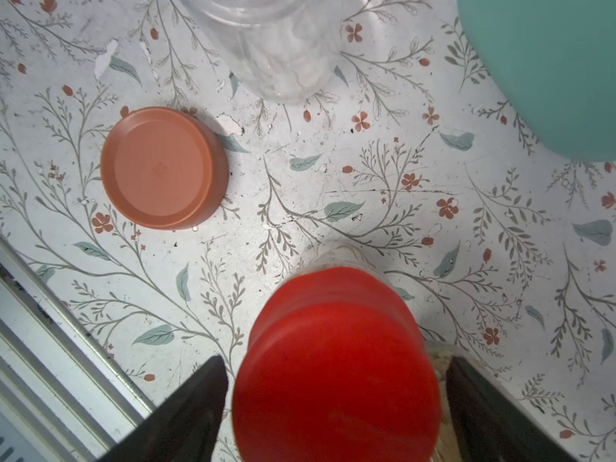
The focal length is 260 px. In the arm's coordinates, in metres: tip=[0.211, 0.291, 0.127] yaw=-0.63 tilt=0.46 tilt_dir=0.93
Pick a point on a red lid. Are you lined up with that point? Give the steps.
Red lid: pixel (330, 359)
Spot straight below the gripper: (338, 373)
Error right in the picture ≈ -0.002 m
Error up in the picture ≈ 0.015 m
Picture right, in the arm's axes = (cos(yaw), sin(yaw)) = (cos(-0.63), sin(-0.63)) = (0.808, -0.589)
Picture up, in the arm's axes = (-sin(yaw), cos(yaw)) = (0.589, 0.808)
Move = error right · picture right + error up · picture up = -0.002 · (0.808, -0.589) + 0.015 · (0.589, 0.808) = (0.007, 0.013) m
Target = tip + move = (0.211, 0.291) + (0.007, 0.013) = (0.218, 0.304) m
Distance to move = √(0.007² + 0.013²) = 0.015 m
Lined up (within 0.02 m)? 0.015 < 0.02, so yes
